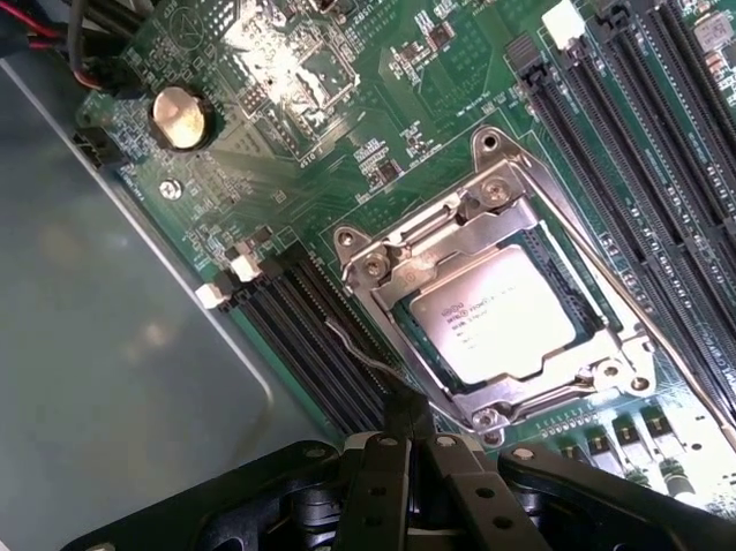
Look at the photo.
Of the two, the spot at pixel (513, 455) and the spot at pixel (209, 209), the farther is the spot at pixel (209, 209).
Comparing the spot at pixel (453, 206) with the spot at pixel (565, 469), the object at greater depth is the spot at pixel (453, 206).
Measured from the camera, the farther of the spot at pixel (708, 38) and the spot at pixel (151, 436) is the spot at pixel (151, 436).
From the lens, the spot at pixel (706, 118) is about 11.5 centimeters away.
